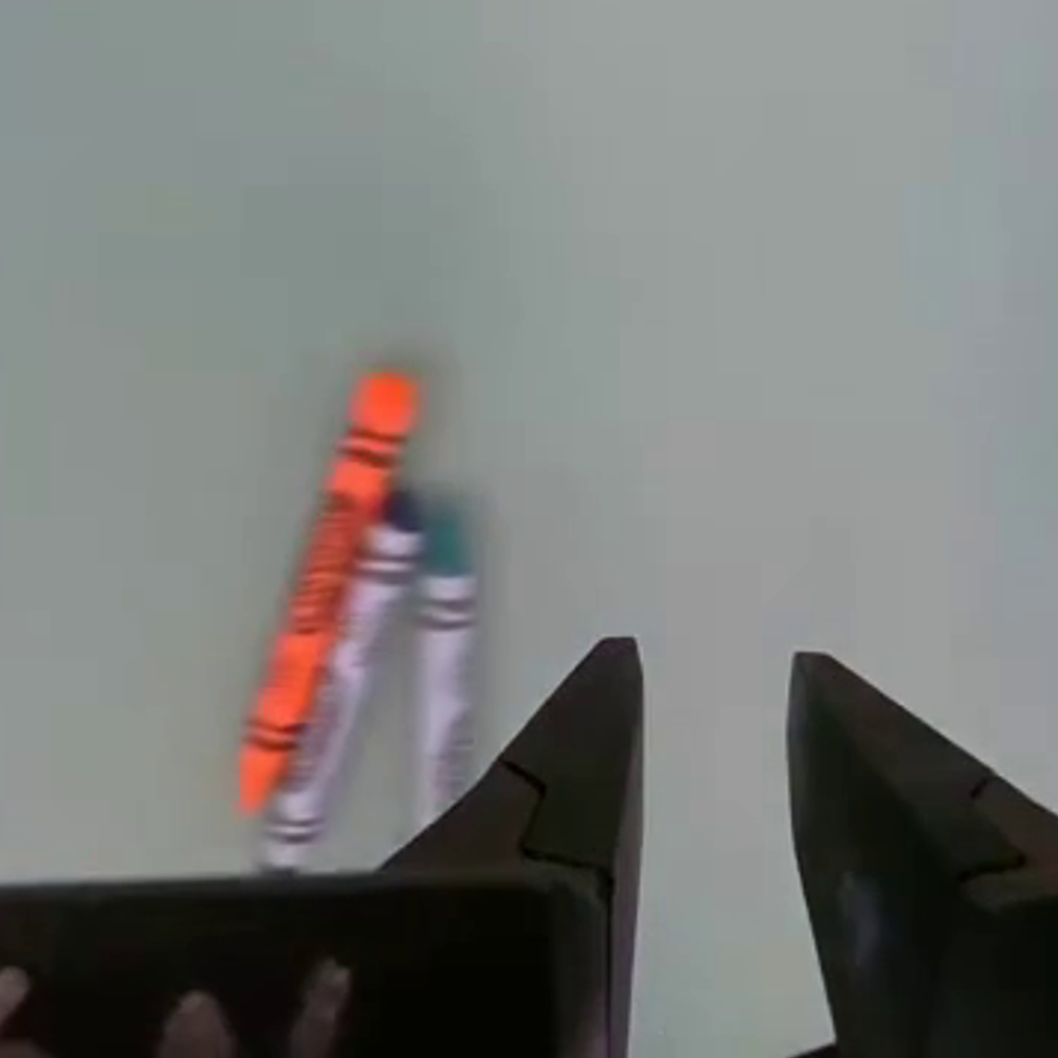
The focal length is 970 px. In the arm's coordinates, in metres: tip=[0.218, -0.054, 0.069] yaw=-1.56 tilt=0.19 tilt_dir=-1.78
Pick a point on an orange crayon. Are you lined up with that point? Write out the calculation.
Orange crayon: at (386, 392)
Spot straight below the gripper: (610, 466)
Offset right in the picture ≈ -0.040 m
Offset up in the picture ≈ 0.017 m
Picture right, in the arm's axes = (cos(yaw), sin(yaw)) = (cos(-1.56), sin(-1.56)) = (0.011, -1.000)
Picture up, in the arm's axes = (-sin(yaw), cos(yaw)) = (1.000, 0.011)
Move = offset right · picture right + offset up · picture up = -0.040 · (0.011, -1.000) + 0.017 · (1.000, 0.011) = (0.017, 0.040) m
New position = tip + move = (0.218, -0.054) + (0.017, 0.040) = (0.235, -0.014) m
Distance to move = √(0.017² + 0.040²) = 0.043 m
Lined up (within 0.02 m)? 0.043 ≥ 0.02, so no
